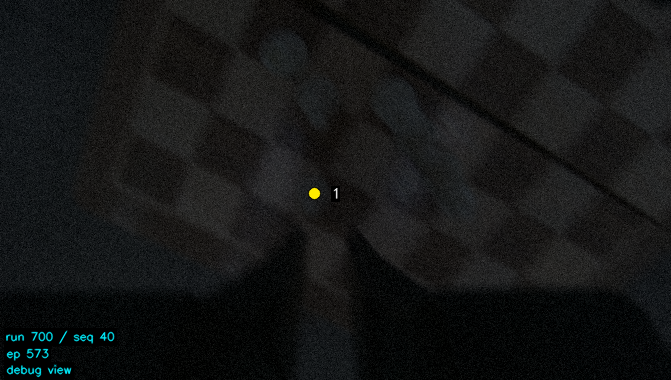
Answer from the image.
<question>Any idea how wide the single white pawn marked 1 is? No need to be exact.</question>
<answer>I'd estimate 16 millimeters.</answer>
